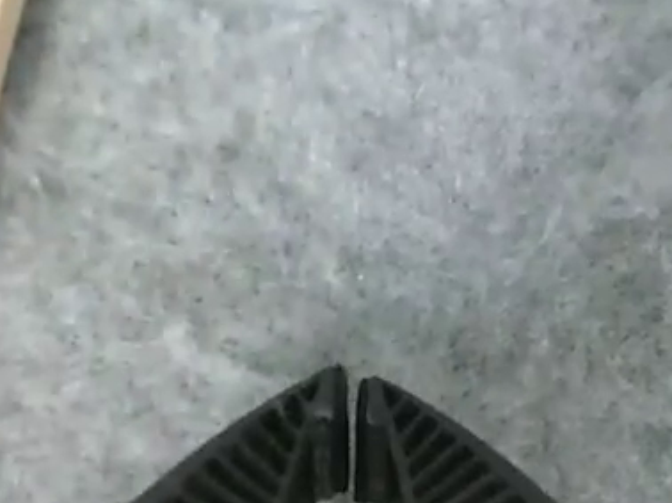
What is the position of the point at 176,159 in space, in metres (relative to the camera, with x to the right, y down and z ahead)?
(-0.024, -0.014, 0.128)

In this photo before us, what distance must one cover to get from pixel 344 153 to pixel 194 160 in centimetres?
2.3

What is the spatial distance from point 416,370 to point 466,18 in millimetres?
58

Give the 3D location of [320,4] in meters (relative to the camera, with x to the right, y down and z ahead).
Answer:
(-0.002, -0.039, 0.129)

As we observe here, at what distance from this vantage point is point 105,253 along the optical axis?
0.127 m

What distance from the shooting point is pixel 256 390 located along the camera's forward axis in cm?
12.8

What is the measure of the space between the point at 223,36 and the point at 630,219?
0.239ft

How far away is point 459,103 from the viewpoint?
13.1 centimetres

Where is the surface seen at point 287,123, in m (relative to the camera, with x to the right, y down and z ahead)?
(-0.008, -0.020, 0.129)

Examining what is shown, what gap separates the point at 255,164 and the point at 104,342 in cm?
3.6

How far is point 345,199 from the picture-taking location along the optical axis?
0.129m

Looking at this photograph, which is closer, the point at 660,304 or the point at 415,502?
the point at 415,502

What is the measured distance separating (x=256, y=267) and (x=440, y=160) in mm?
34

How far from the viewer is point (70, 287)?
0.126 meters

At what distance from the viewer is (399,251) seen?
130mm

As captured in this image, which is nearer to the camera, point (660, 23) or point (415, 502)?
point (415, 502)

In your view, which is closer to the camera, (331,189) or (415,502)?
(415,502)

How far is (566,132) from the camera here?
13.1 cm

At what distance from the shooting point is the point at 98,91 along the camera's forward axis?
12.7cm

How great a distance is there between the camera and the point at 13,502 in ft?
0.413

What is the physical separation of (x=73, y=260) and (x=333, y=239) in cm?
3.9
